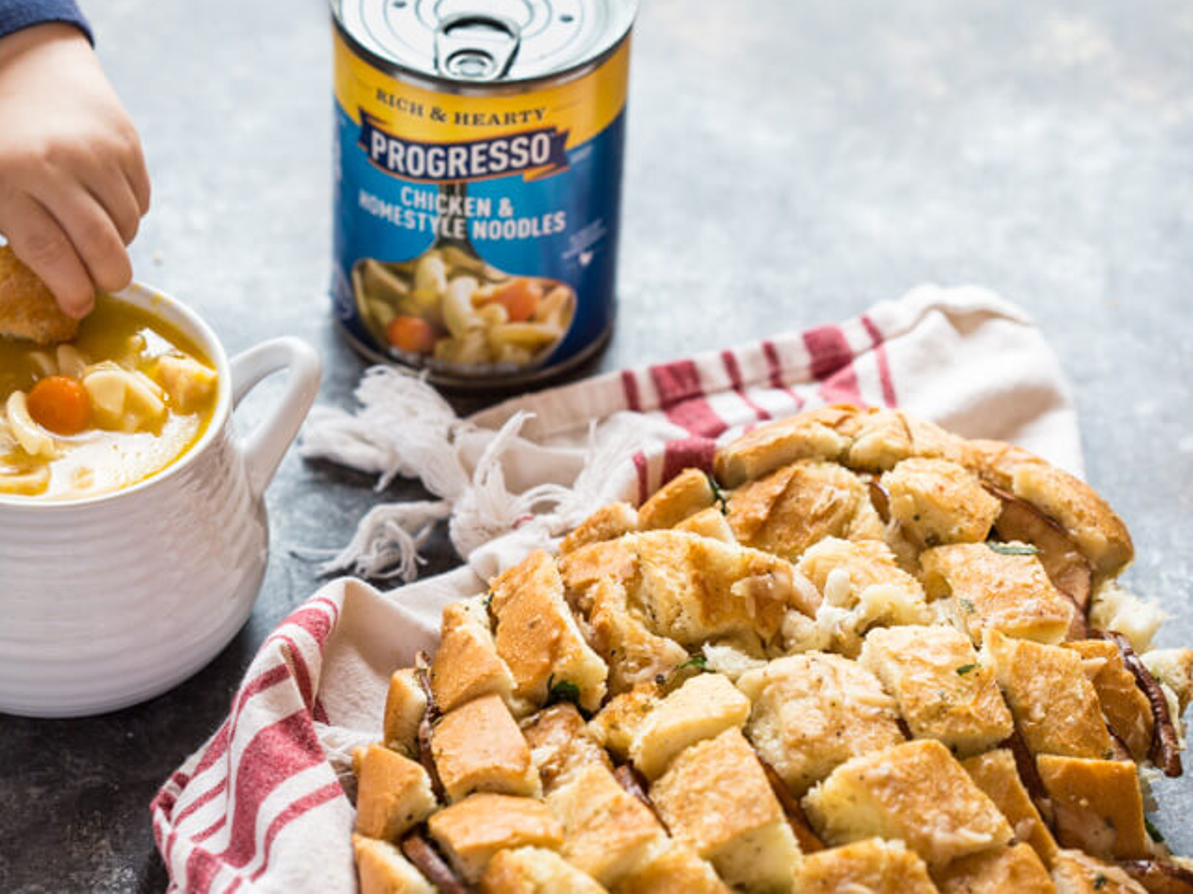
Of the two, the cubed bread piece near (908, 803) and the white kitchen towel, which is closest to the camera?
The cubed bread piece.
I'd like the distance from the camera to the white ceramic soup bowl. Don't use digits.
Sixty-eight centimetres.
